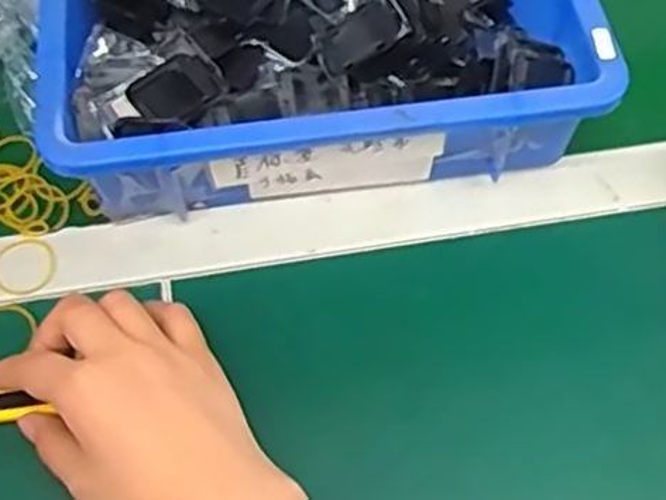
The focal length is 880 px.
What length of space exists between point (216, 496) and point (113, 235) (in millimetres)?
186

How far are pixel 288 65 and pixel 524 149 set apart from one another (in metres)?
0.135

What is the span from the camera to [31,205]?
48.7cm

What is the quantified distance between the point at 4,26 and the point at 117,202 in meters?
0.128

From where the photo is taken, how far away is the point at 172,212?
479mm

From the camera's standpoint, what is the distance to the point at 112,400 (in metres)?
0.357

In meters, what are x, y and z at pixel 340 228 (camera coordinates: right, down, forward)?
(0.004, -0.012, 0.477)

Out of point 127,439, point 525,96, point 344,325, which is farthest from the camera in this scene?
point 344,325

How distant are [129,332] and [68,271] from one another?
0.303 feet

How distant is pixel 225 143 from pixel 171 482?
6.23 inches

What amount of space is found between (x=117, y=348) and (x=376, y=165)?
17.2 centimetres

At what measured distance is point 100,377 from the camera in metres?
0.363

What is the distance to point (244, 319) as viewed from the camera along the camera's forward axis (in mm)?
470

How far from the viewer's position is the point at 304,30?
47.2cm

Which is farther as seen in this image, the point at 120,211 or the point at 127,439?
the point at 120,211

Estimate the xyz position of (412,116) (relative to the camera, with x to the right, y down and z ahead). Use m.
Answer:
(0.039, -0.065, 0.426)

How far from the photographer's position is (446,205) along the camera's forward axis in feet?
1.586

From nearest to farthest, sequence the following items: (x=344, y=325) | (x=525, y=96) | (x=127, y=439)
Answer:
1. (x=127, y=439)
2. (x=525, y=96)
3. (x=344, y=325)

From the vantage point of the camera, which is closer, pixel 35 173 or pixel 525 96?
pixel 525 96

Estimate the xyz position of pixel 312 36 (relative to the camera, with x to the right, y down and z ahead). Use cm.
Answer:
(-1.1, -11.5, 47.3)

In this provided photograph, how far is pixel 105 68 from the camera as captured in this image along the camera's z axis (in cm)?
44.9

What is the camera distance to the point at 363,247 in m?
0.473
